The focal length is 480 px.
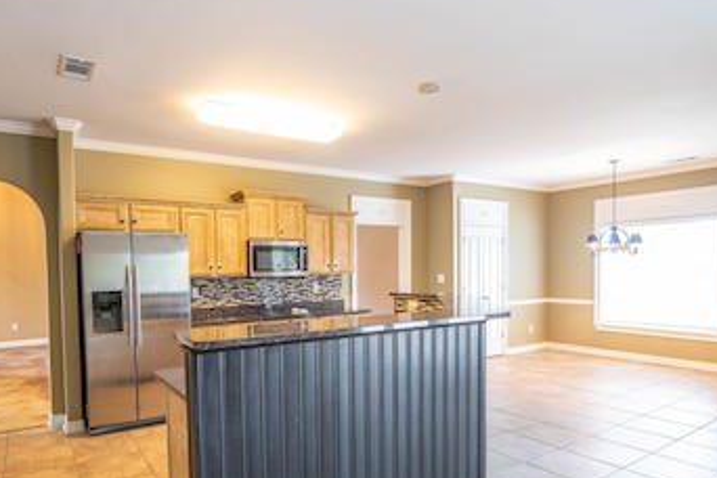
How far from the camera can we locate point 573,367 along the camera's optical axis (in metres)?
6.62

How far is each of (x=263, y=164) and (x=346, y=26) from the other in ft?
10.5

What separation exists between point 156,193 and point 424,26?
11.0 ft

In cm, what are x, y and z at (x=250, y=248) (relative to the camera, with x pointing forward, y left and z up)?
(512, 121, -13)

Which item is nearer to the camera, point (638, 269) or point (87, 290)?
point (87, 290)

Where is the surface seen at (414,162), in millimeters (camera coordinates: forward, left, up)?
(6116, -638, 906)

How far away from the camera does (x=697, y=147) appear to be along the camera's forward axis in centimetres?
572

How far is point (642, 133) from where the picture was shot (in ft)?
16.6

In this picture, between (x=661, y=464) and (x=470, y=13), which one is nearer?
(x=470, y=13)

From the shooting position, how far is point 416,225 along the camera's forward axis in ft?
23.7

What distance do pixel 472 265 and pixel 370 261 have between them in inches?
69.2

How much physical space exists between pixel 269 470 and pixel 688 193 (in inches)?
267

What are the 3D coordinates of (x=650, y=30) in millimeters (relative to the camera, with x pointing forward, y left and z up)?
(2913, -1598, 1133)

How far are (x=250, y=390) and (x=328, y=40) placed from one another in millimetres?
1987

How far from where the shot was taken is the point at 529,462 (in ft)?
11.3

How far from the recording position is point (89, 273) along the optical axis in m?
3.91

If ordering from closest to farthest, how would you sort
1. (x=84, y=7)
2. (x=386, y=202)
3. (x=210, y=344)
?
(x=210, y=344)
(x=84, y=7)
(x=386, y=202)

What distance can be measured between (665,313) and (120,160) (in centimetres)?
719

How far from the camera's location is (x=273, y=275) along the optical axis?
533cm

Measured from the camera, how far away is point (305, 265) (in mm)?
5544

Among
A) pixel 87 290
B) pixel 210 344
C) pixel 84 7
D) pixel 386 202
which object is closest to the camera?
pixel 210 344

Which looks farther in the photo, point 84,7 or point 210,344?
point 84,7

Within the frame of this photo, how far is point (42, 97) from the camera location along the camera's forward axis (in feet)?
11.5
